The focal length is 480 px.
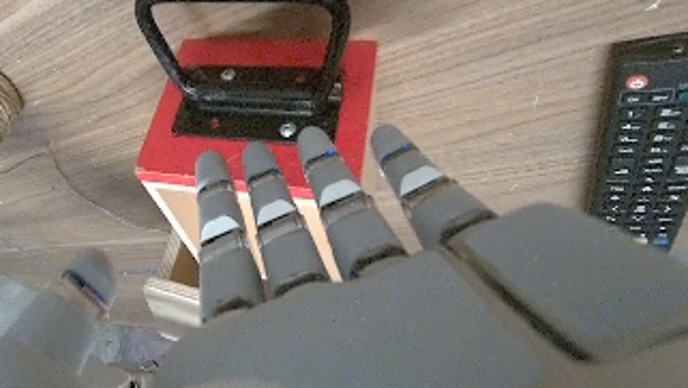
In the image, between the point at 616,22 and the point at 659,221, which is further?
the point at 659,221

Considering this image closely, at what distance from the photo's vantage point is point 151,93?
0.313 metres

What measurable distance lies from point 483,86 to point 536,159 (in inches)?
2.82

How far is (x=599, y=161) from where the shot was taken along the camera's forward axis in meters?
0.297

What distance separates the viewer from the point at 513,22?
24.3 centimetres

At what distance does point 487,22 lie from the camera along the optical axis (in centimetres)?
24.4

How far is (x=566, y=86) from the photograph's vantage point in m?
0.273

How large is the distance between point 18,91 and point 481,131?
33.7 cm

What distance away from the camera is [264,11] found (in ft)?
0.811

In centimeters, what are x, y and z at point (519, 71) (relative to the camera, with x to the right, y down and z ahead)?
(8.6, -5.8, 26.7)

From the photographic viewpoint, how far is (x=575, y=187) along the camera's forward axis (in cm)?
34.6

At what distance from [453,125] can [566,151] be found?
66mm

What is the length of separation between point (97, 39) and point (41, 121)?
0.137 meters

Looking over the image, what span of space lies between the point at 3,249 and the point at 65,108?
1.623 ft

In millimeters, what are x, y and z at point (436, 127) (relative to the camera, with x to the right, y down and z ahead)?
(53, -38, 311)

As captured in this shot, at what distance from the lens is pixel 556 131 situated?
302 mm

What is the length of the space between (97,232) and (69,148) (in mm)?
187

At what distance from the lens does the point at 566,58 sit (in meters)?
0.259

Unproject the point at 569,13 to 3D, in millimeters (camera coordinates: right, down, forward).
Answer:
(97, -75, 237)

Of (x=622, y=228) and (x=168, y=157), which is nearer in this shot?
(x=168, y=157)
